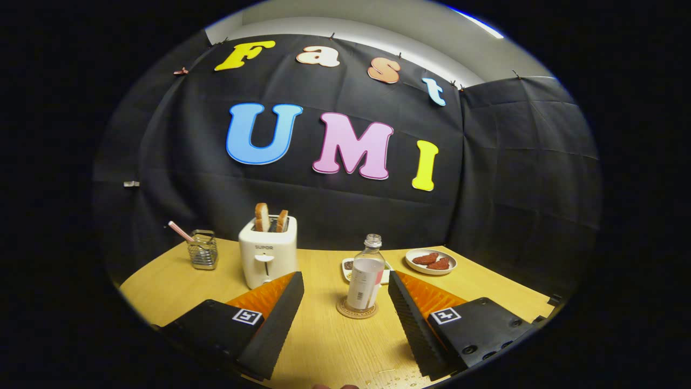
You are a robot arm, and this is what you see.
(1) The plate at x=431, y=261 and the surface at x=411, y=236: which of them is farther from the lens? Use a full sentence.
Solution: Checking the plate at x=431, y=261 against the surface at x=411, y=236, the farther from the camera turns out to be the surface at x=411, y=236.
